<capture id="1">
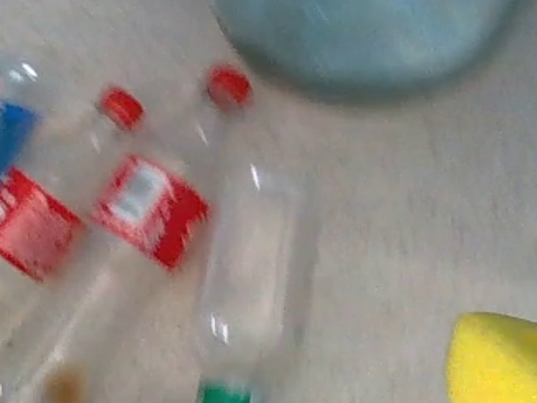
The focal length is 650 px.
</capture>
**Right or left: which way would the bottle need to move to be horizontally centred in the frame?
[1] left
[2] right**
2

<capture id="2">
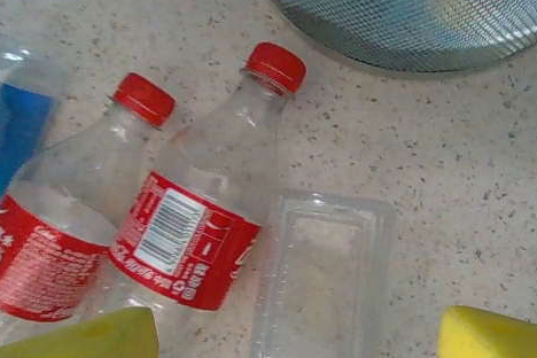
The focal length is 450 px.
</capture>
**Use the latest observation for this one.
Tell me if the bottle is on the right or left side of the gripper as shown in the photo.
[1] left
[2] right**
1

